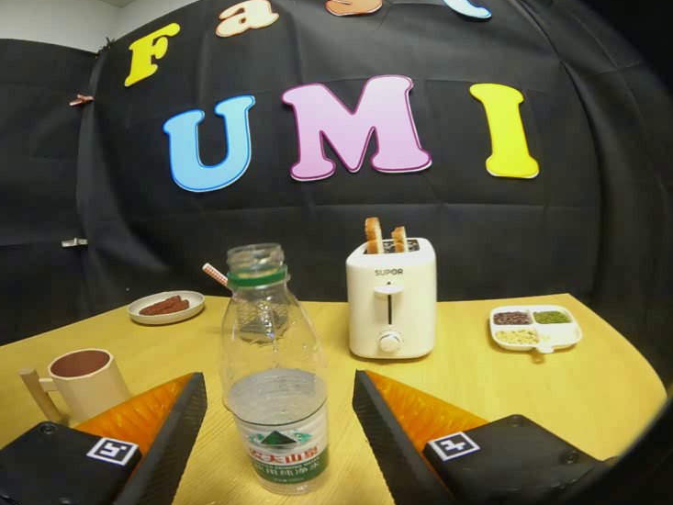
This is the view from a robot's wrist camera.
Estimate how far from the lens pixel [406, 173] is.
(1) 0.663 m
(2) 0.465 m
(3) 0.228 m
(4) 0.326 m
1
Estimate how far from the lens pixel [308, 262] is.
(1) 0.738 m
(2) 1.048 m
1
Estimate how far from the lens pixel [224, 77] is.
(1) 0.699 m
(2) 2.039 m
(3) 1.194 m
(4) 0.409 m
1
Estimate how far from the lens pixel [86, 127] is.
(1) 1.387 m
(2) 0.802 m
2
Estimate how far from the lens pixel [295, 369] is.
(1) 0.136 m
(2) 0.040 m
(3) 0.074 m
1
